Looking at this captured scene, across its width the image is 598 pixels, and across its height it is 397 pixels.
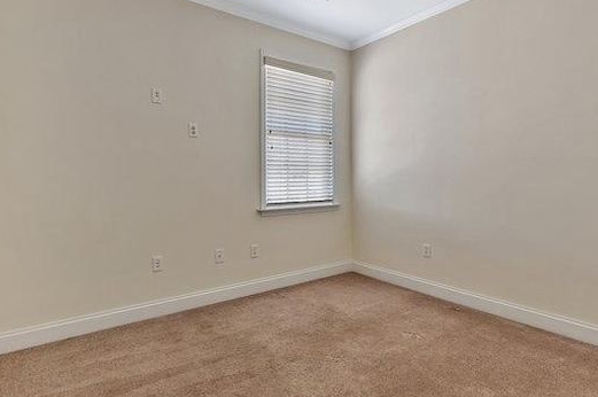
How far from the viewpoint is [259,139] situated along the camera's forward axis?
3.47 metres

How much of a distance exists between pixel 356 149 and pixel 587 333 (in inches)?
104

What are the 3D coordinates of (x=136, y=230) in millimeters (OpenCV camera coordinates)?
(-1243, 239, 2892)

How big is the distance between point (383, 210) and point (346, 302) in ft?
3.63

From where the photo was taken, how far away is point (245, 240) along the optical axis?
3440 mm

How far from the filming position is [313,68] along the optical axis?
3.79 metres

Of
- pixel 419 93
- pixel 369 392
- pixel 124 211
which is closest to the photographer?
pixel 369 392

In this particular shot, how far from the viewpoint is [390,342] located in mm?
2400

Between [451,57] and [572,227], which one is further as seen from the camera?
[451,57]

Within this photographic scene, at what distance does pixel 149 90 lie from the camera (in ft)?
9.51

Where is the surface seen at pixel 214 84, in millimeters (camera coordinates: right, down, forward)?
(-731, -996, 3196)

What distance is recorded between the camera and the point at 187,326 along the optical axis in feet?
9.10

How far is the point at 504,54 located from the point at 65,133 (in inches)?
129

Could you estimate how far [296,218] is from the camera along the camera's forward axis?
3771mm

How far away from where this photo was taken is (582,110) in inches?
89.6

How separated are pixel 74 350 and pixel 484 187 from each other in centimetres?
317

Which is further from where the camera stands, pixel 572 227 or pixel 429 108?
pixel 429 108

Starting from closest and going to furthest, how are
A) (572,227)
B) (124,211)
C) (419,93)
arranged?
(572,227)
(124,211)
(419,93)

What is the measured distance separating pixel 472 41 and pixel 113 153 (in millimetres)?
2976

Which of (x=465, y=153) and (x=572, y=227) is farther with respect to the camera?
(x=465, y=153)

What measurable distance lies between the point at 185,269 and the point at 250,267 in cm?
61

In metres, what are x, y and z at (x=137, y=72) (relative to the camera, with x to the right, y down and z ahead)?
(-1.23, -0.96, 2.84)

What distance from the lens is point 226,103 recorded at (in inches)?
129
